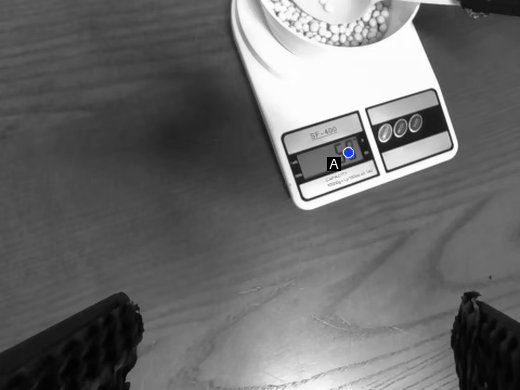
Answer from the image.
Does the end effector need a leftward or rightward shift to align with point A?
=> Right
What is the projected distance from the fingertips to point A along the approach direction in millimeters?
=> 198 millimetres
